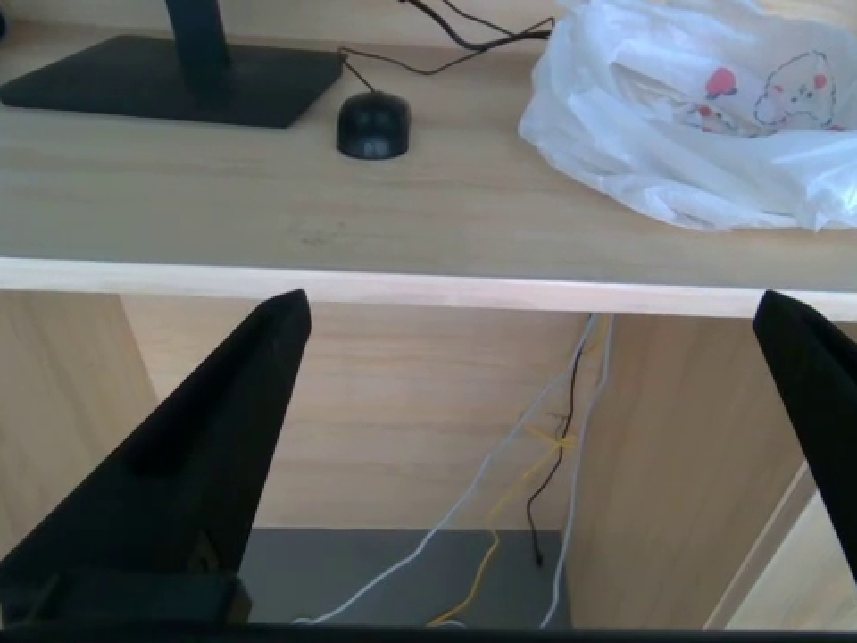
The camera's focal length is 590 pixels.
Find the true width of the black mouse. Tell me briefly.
Around 0.052 m across.
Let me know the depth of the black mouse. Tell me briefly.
0.420 m.
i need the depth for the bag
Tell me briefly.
The camera is 0.546 m from the bag.
